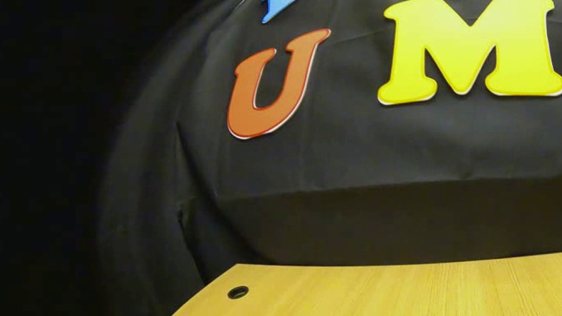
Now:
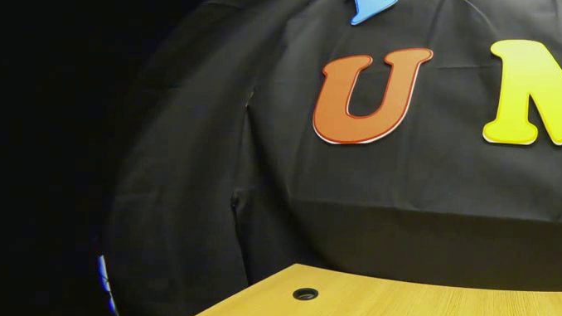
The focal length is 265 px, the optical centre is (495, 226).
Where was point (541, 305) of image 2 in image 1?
[467, 278]
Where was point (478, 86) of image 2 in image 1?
[373, 52]
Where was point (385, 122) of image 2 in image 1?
[286, 107]
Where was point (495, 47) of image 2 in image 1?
[388, 11]
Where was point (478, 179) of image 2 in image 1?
[377, 146]
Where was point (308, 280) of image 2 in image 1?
[242, 278]
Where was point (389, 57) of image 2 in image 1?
[290, 45]
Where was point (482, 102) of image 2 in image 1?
[376, 66]
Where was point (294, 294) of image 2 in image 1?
[229, 294]
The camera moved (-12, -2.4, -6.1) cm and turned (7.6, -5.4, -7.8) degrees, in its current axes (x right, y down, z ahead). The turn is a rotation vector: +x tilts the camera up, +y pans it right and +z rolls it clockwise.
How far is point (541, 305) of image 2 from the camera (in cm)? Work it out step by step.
Match in image 1: (467, 278)
Lens distortion: too large to triangulate
Estimated depth ≈ 51.2 cm
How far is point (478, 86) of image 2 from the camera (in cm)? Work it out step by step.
Match in image 1: (373, 52)
Lens distortion: too large to triangulate
Estimated depth ≈ 51.9 cm
